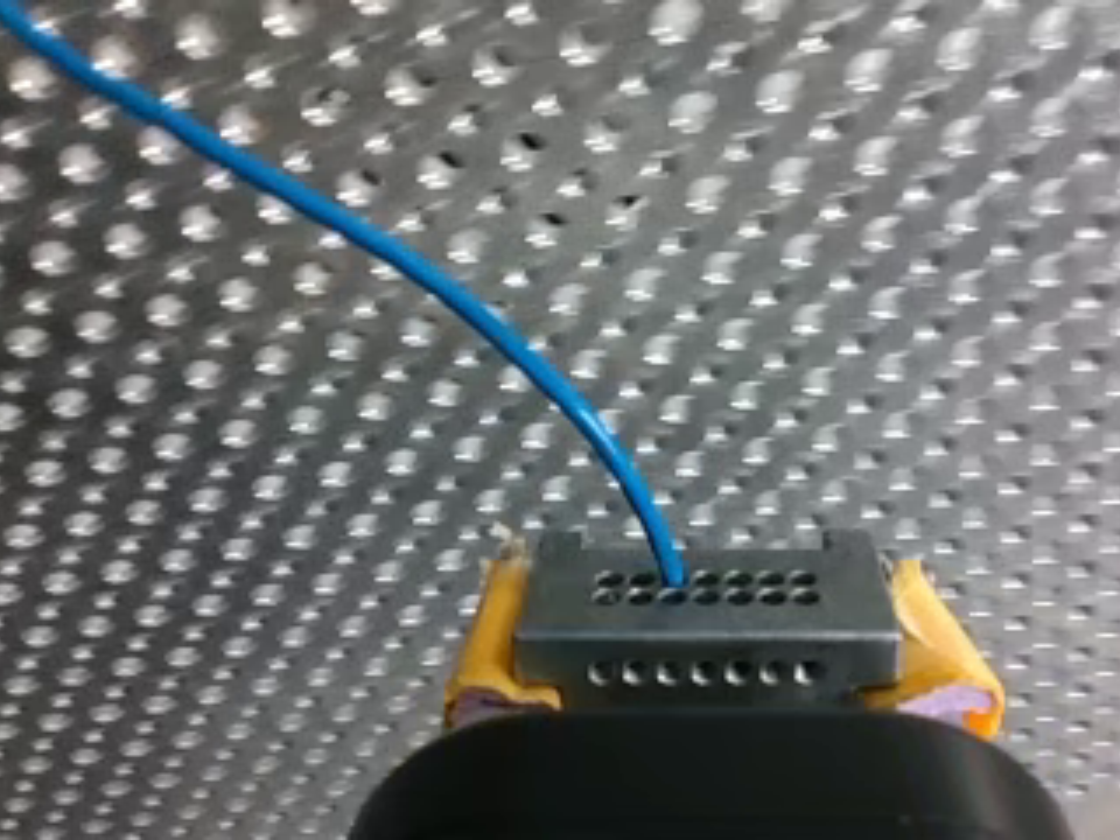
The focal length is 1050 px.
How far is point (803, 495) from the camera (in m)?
0.311
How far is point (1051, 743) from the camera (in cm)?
38.7
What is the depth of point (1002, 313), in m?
0.276
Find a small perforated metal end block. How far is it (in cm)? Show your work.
Position in the image: (771, 635)
Opposite edges: (523, 619), (894, 619)
Apparent size = 894 − 523 = 371 px
Actual size ≈ 3.9 cm
Depth = focal length × actual size ÷ apparent size = 1050 × 3.9 ÷ 371 = 11.0 cm
